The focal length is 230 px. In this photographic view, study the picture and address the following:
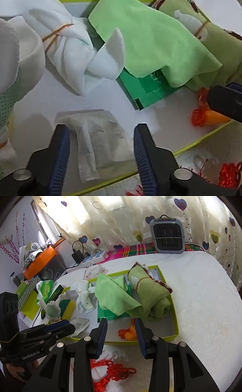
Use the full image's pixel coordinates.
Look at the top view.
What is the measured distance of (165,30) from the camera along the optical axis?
178 mm

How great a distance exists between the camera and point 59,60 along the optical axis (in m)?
0.147

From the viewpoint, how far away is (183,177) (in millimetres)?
80

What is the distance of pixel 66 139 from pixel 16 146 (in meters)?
0.049

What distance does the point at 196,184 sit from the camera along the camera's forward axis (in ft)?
0.249

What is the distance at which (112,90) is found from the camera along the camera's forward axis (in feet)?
0.597

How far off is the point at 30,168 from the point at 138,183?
92 mm

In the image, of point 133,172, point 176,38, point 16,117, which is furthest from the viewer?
point 176,38

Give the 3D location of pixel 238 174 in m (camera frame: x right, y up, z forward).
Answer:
(0.103, -0.069, 0.175)

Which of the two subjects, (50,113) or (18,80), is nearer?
(18,80)

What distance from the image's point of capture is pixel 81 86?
0.517 feet

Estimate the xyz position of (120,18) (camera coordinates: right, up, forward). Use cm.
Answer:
(0.0, 6.4, 17.7)

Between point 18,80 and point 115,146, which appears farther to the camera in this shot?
point 115,146

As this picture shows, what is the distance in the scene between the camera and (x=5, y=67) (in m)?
0.065

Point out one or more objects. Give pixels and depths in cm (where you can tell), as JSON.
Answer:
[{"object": "crumpled tissue", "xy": [101, 138], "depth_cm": 12.8}, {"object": "rolled olive cloth", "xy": [209, 38], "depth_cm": 20.5}, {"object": "knotted white cloth", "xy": [63, 38], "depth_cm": 14.6}, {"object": "light green cloth", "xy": [149, 38], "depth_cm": 17.8}, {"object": "lime-rimmed shallow box", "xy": [48, 130]}]

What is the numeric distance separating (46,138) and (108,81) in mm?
69

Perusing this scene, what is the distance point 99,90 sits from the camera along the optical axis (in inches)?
7.00

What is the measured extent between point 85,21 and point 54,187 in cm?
15.5
